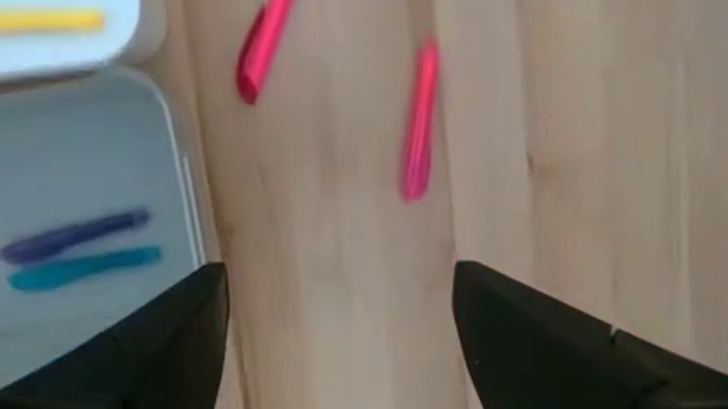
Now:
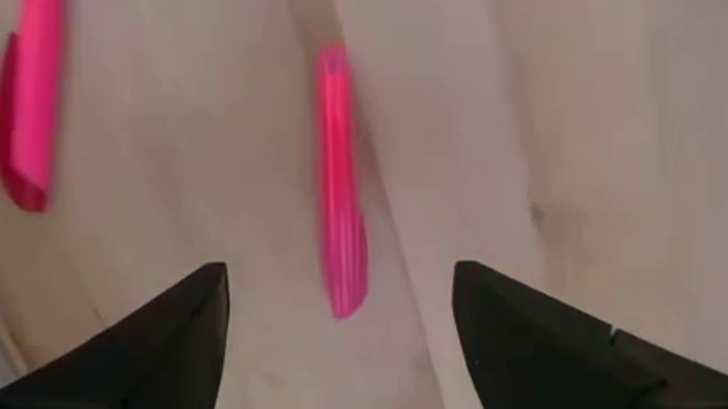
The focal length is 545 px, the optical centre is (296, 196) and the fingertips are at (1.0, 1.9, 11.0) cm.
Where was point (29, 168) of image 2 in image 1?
[254, 76]
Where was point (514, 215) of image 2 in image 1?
[517, 161]
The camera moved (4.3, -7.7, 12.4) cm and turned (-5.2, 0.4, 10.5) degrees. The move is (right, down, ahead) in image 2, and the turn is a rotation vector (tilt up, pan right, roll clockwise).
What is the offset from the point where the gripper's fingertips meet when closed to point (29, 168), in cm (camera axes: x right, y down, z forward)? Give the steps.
Match in image 1: (254, 76)
Lens distortion: small
Without the rotation = (254, 76) rotated by (5.2, -0.4, -10.5) degrees = (223, 33)
Shift in x = 223 - 29 = 194 px
Pixels from centre = 223 - 296 = -73 px
Depth = (focal length * move right - pixels from centre * move ahead) / shift = (545 * 4.3 - (-73) * 12.4) / 194 = (2343.5 - (-905.2)) / 194 = 3248.7 / 194 = 16.7 cm
Right of the camera = (x - centre x) * depth / focal length = (29 - 296) * 16.7 / 545 = -8.2 cm
Down from the camera = (y - centre y) * depth / focal length = (168 - 196) * 16.7 / 545 = -0.9 cm
From the fingertips = (right, down, depth) - fingertips = (-8.2, -0.9, 16.7) - (1.0, 1.9, 11.0) = (-9.2, -2.8, 5.7) cm
Between the fingers? no
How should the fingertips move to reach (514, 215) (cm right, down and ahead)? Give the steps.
Match in image 1: (517, 161)
Lens distortion: small
Without the rotation = (517, 161) rotated by (5.2, -0.4, -10.5) degrees = (501, 71)
Shift in y = 71 - 215 = -144 px
Pixels from centre = 71 - 196 = -125 px
Depth = (focal length * move down - pixels from centre * move ahead) / shift = (545 * (-7.7) - (-125) * 12.4) / (-144) = (-4196.5 - (-1550)) / (-144) = -2646.5 / (-144) = 18.4 cm
Right of the camera = (x - centre x) * depth / focal length = (514 - 296) * 18.4 / 545 = 7.4 cm
Down from the camera = (y - centre y) * depth / focal length = (215 - 196) * 18.4 / 545 = 0.6 cm
From the fingertips = (right, down, depth) - fingertips = (7.4, 0.6, 18.4) - (1.0, 1.9, 11.0) = (6.4, -1.3, 7.4) cm
Between the fingers? no
